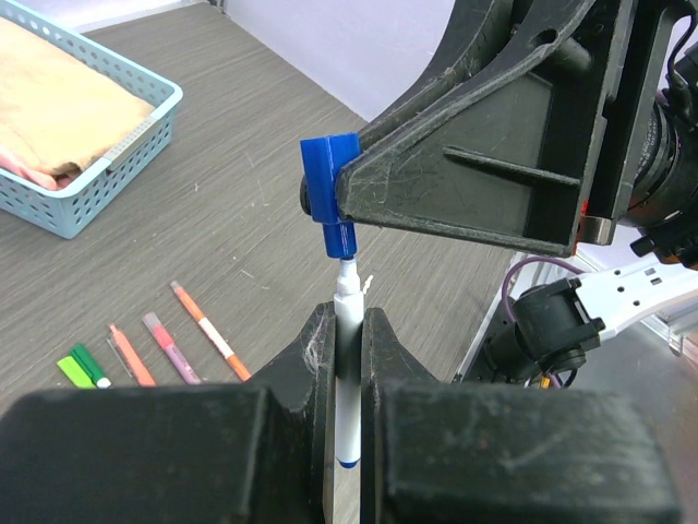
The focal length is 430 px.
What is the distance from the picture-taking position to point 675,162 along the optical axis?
18.5 cm

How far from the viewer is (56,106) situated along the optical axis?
442 millimetres

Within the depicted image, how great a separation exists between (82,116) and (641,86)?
494mm

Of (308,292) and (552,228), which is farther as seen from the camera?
(308,292)

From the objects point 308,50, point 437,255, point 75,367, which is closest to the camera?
point 75,367

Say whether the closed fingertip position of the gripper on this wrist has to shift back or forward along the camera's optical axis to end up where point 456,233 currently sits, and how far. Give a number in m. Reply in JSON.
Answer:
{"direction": "back", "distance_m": 0.026}

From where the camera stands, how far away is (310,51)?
77.6cm

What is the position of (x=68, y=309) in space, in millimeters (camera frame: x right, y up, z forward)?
(-268, -43, 402)

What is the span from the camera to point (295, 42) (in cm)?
78.0

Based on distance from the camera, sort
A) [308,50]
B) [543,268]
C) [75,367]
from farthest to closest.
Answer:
[308,50] > [543,268] > [75,367]

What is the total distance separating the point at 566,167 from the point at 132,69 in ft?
1.713

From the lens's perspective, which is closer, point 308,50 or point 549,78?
point 549,78

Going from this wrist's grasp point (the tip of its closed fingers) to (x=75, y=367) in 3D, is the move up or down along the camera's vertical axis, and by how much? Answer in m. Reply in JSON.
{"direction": "down", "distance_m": 0.073}

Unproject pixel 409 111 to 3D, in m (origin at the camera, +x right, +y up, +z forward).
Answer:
(0.019, 0.048, 0.136)

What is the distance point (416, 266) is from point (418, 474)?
565mm

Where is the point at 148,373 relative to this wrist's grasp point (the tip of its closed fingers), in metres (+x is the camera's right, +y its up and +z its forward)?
(-0.182, -0.084, 0.241)

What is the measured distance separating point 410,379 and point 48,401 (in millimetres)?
62

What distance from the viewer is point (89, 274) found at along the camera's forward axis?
428 millimetres

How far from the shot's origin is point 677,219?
22.8 centimetres

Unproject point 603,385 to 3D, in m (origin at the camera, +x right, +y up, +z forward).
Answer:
(0.354, -0.170, 0.590)

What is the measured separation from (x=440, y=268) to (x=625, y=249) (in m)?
0.338

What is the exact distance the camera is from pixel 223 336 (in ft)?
1.448

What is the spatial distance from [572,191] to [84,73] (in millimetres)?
542

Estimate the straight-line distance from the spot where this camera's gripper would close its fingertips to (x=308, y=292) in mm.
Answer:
361

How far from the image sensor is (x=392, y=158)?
0.112m

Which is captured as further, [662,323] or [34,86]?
[662,323]

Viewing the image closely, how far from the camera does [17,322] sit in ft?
1.254
